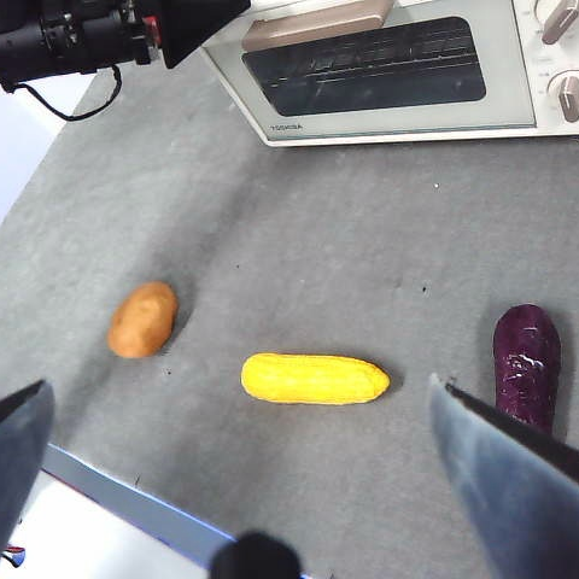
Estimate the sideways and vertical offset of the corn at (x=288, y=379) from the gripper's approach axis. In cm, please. Move 3.5cm right and 16.9cm down.
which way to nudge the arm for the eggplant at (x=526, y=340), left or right Right, I think.
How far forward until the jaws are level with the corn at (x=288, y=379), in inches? 11.4in more.
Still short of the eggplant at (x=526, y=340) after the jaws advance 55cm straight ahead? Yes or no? No
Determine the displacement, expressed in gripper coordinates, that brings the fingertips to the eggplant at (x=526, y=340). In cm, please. You'd move 19.5cm right, 10.1cm down and 22.7cm forward.
